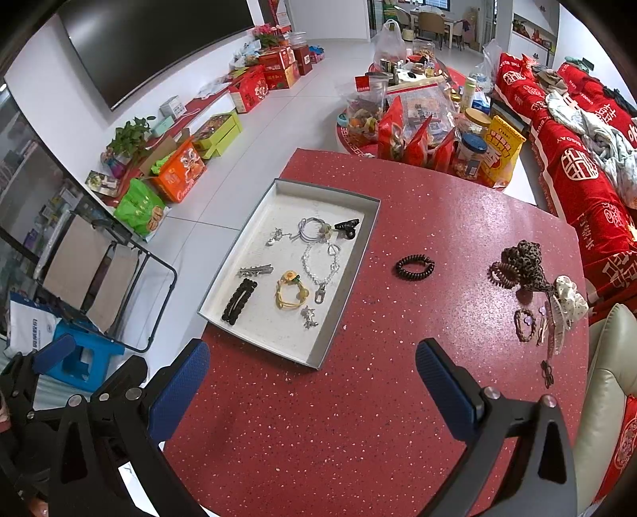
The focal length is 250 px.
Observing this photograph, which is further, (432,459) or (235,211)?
(235,211)

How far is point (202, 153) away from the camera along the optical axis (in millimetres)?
1412

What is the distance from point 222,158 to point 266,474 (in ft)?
5.71

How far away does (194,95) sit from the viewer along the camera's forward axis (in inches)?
60.05

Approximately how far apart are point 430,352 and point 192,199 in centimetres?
157.3

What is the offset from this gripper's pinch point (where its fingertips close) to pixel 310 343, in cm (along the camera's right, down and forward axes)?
(-0.4, 6.8, 21.4)

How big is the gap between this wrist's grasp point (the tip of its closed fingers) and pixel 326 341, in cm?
22.2

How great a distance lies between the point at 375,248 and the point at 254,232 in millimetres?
218

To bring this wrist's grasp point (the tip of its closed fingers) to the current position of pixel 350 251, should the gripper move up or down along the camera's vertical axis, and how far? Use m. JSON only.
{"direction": "up", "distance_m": 0.069}

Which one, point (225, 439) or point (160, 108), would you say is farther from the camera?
point (160, 108)

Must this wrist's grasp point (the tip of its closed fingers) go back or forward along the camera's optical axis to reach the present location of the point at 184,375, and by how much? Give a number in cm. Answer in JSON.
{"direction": "back", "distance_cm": 5.0}

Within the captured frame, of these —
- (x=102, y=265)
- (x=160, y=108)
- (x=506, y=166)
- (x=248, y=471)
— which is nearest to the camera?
(x=248, y=471)

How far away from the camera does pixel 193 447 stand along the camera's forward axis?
11.38 inches

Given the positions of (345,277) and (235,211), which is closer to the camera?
(345,277)

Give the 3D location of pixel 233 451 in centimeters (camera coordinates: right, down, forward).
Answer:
(-11.9, 27.3, 28.4)

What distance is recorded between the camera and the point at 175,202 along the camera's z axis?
136.9cm

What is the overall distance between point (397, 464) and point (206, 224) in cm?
132.2

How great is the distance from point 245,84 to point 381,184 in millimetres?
1956

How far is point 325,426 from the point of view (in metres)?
0.29

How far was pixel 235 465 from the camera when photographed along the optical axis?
273mm

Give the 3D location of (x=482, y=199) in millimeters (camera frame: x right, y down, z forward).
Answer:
(360, -151, 408)

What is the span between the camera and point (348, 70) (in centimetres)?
201.0

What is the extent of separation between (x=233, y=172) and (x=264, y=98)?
113.6cm

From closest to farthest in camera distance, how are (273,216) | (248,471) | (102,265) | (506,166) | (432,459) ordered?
(432,459), (248,471), (273,216), (506,166), (102,265)

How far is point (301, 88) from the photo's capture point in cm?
187.8

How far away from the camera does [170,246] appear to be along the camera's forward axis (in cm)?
122.4

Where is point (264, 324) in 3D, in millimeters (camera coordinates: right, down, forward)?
(-73, 81, 365)
